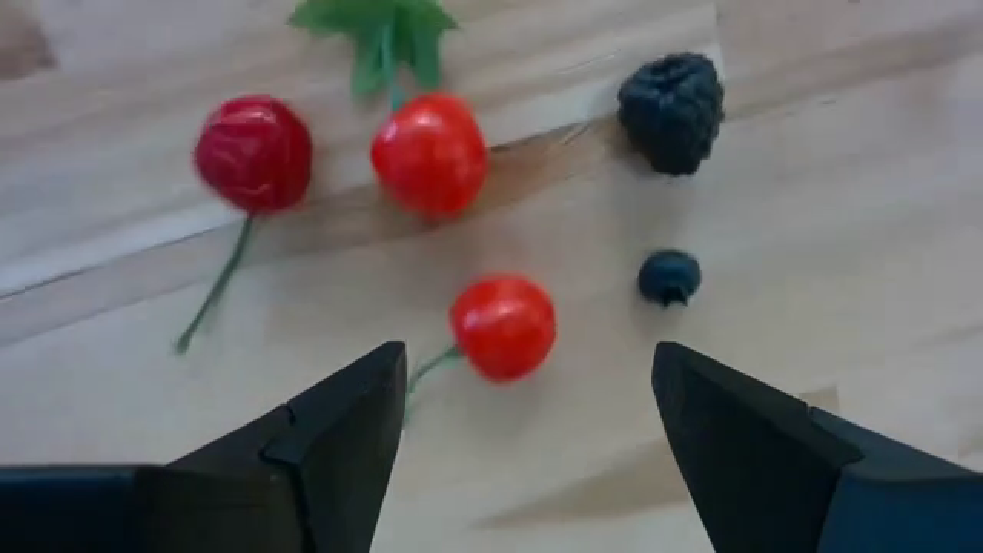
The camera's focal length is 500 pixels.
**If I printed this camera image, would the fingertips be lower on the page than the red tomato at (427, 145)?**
yes

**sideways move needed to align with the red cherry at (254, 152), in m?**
0.060 metres left

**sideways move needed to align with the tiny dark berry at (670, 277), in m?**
0.034 metres right

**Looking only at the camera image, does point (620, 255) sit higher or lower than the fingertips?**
higher

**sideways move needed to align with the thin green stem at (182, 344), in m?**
0.093 metres left

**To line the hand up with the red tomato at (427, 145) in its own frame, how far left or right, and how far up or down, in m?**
0.024 metres left; 0.046 metres up

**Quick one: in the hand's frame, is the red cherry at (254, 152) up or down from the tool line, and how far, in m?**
0.045 metres up

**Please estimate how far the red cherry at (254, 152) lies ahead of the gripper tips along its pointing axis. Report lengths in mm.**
9 millimetres

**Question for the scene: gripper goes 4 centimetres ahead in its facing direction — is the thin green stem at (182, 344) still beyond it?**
no

